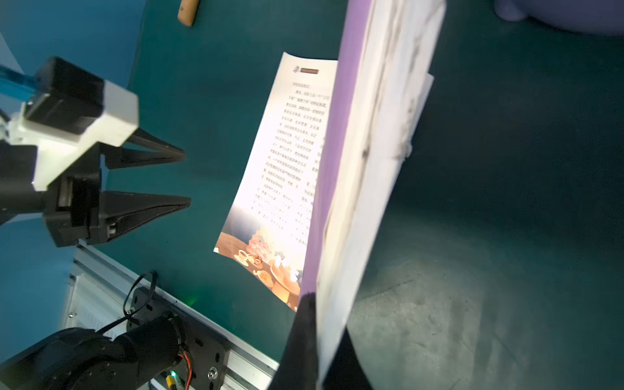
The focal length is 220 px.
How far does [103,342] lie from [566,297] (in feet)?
1.397

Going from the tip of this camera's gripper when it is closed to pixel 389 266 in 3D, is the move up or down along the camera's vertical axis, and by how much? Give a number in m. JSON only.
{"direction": "down", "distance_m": 0.025}

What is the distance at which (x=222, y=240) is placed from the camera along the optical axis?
305 millimetres

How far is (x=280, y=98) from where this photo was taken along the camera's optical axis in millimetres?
291

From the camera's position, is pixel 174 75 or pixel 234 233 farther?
pixel 174 75

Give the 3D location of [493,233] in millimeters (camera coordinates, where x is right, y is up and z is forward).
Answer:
(162, -39, 194)

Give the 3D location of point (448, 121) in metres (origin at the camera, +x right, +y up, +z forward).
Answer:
(0.136, 0.060, 0.216)

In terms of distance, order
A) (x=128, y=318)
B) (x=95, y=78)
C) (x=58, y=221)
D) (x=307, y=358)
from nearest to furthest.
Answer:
(x=307, y=358), (x=95, y=78), (x=58, y=221), (x=128, y=318)

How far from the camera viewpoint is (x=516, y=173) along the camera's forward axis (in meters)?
0.193

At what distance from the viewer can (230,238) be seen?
300 mm

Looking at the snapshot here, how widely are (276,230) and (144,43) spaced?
461 mm

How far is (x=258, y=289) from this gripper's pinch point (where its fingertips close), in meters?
0.206

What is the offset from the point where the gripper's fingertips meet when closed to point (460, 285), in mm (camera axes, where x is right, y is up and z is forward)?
(135, -34, 104)

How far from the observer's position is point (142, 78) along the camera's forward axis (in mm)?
426

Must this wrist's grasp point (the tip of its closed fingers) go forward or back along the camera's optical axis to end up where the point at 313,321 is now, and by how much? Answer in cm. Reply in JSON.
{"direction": "back", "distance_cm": 2.2}

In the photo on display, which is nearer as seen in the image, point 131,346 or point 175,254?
point 131,346

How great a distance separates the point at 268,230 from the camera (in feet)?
0.912

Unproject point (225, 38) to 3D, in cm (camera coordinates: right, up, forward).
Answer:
(-13.7, 21.9, 34.7)

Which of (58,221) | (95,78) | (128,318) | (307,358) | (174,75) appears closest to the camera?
(307,358)

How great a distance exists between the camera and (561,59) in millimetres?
189

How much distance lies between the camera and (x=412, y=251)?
0.706 ft

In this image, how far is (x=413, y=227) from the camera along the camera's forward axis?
0.217 meters

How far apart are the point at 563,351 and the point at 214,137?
0.425 metres

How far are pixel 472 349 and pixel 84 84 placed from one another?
13.68 inches

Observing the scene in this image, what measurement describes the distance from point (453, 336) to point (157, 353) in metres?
0.337

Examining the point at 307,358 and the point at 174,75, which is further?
the point at 174,75

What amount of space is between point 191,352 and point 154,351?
1.84 inches
